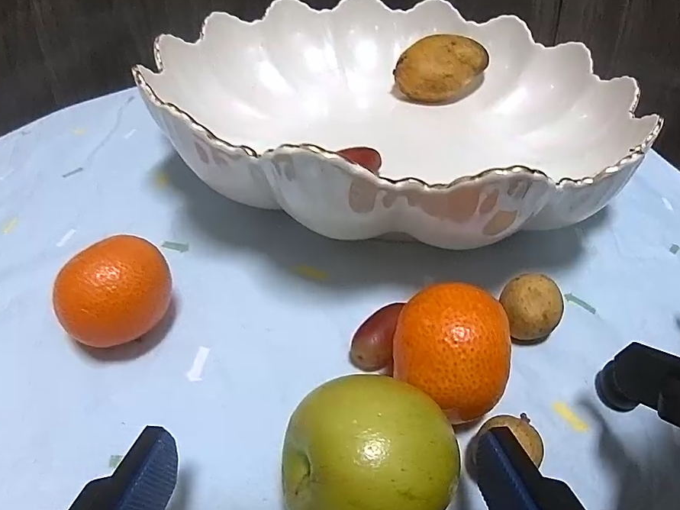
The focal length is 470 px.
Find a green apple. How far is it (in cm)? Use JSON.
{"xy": [371, 449], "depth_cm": 10.1}
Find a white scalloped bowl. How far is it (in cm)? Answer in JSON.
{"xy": [256, 104], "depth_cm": 29.1}
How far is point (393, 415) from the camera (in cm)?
10.7
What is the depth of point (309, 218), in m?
0.167
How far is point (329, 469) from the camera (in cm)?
10.0
